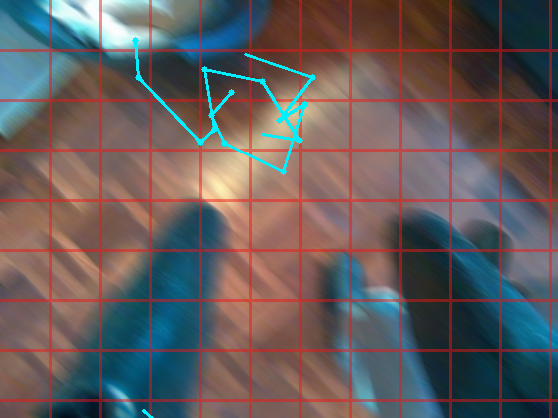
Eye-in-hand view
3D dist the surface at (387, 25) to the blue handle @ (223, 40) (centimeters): 36.8
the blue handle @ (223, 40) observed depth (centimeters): 40.4
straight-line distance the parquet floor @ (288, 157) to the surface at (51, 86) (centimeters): 46.7
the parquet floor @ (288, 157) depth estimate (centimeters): 65.0
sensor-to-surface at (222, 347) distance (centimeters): 66.6
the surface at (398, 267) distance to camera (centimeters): 9.9
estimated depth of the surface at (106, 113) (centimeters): 66.2
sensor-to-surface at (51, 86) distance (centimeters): 66.3
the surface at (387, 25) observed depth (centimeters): 62.9
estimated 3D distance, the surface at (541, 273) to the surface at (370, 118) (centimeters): 42.2
